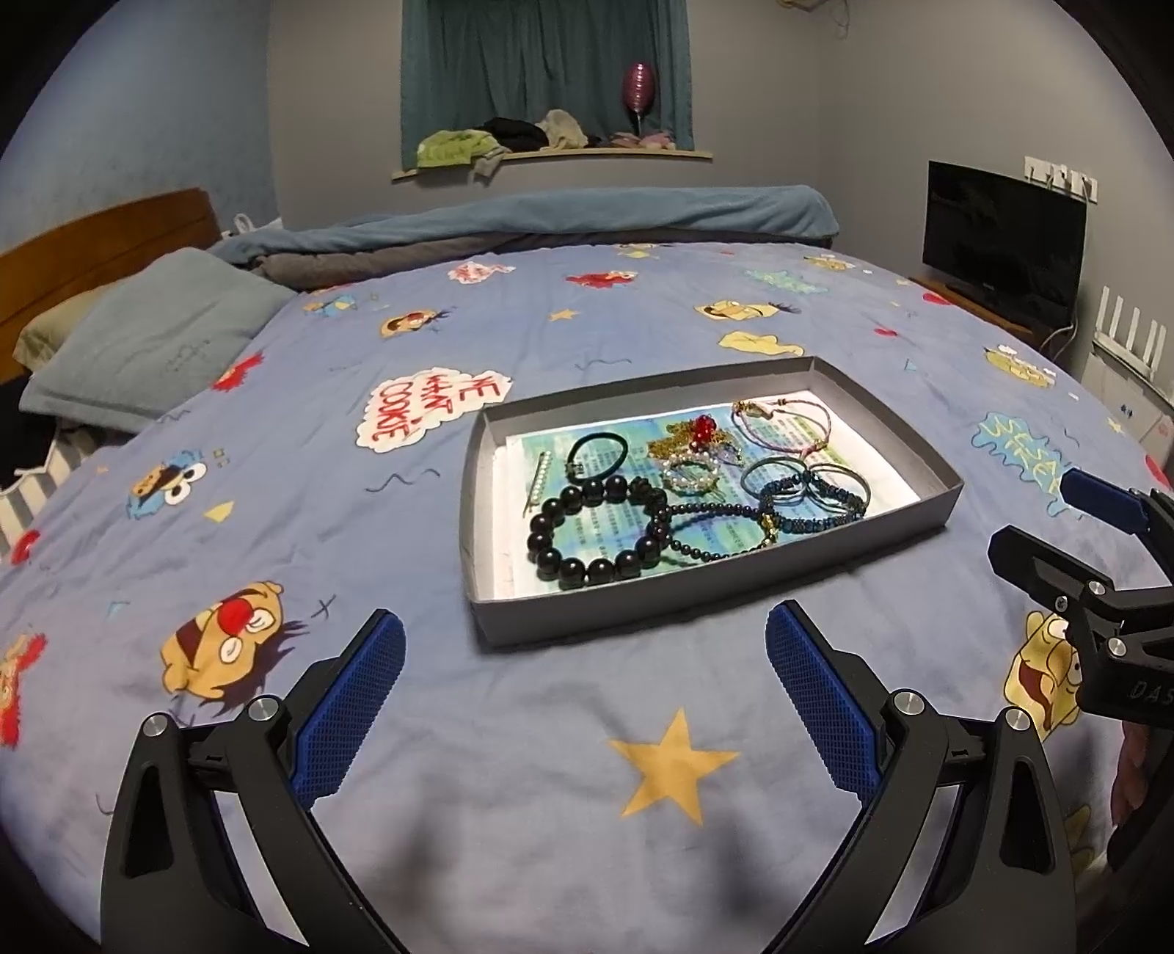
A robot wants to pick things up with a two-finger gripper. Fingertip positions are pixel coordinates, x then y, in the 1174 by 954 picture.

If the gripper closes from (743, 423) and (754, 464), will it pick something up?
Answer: No

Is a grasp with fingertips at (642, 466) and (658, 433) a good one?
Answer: No

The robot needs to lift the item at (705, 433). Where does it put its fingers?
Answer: [[690, 415], [730, 451]]

